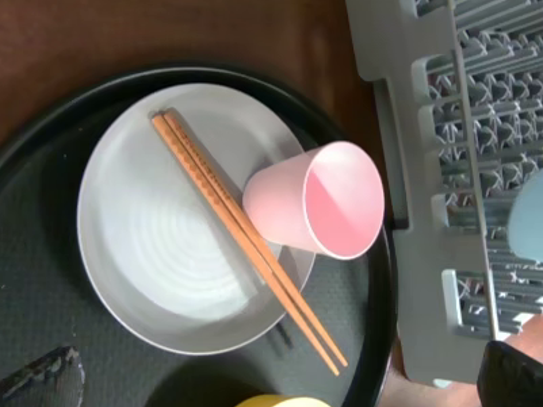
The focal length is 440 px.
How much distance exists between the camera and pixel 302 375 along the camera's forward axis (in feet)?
1.23

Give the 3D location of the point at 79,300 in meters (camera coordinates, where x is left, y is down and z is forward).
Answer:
(0.120, 0.061, 0.277)

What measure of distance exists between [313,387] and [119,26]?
0.33m

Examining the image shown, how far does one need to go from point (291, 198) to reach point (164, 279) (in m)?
0.11

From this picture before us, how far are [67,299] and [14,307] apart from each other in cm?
2.8

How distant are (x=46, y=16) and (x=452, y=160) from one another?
32.7 cm

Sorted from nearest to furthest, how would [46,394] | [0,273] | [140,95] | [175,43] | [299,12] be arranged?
[46,394] → [0,273] → [140,95] → [175,43] → [299,12]

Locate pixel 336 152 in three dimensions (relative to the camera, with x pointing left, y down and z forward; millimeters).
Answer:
(-43, -34, 292)

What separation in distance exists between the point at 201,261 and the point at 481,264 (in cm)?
23.7

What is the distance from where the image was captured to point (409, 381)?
0.46 metres

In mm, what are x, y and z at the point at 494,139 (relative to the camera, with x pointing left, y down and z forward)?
(-278, -79, 537)

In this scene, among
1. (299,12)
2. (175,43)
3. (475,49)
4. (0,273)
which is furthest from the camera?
(475,49)

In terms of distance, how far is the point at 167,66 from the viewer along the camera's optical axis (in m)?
0.30

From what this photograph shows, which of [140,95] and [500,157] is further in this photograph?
[500,157]

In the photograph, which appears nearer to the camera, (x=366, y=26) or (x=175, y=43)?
(x=175, y=43)

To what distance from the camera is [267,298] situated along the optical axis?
1.159 ft

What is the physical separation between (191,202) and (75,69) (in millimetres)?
114

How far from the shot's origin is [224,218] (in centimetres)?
32.3

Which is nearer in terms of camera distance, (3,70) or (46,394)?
(46,394)

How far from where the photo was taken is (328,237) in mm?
296

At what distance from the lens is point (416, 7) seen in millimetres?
376

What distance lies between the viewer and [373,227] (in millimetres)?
308

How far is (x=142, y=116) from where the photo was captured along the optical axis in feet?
0.97
